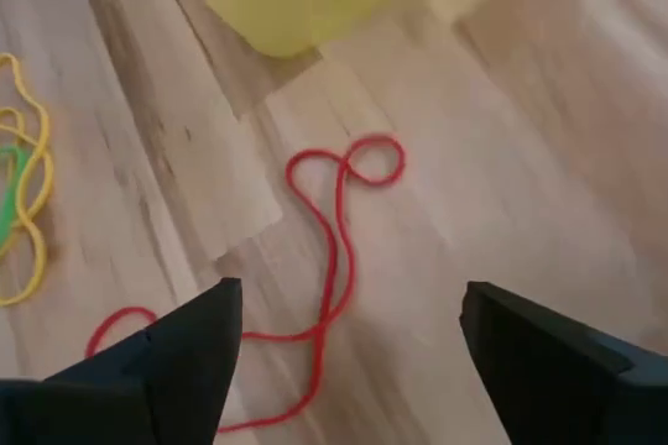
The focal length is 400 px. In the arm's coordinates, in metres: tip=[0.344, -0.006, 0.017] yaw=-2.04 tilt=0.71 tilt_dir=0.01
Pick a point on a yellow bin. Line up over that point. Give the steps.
Yellow bin: pixel (285, 26)
Spot straight below the gripper: (377, 298)
Gap right in the image ≈ -0.025 m
Gap up in the image ≈ 0.095 m
Image right, in the arm's axes = (cos(yaw), sin(yaw)) = (cos(-2.04), sin(-2.04)) = (-0.452, -0.892)
Image up, in the arm's axes = (-sin(yaw), cos(yaw)) = (0.892, -0.452)
Move = gap right × image right + gap up × image up = -0.025 × (-0.452, -0.892) + 0.095 × (0.892, -0.452) = (0.096, -0.021) m
New position = tip + move = (0.344, -0.006) + (0.096, -0.021) = (0.440, -0.027) m
Distance to move = √(0.096² + (-0.021)²) = 0.098 m
Lined up before the move (within 0.02 m)? 0.098 ≥ 0.02, so no
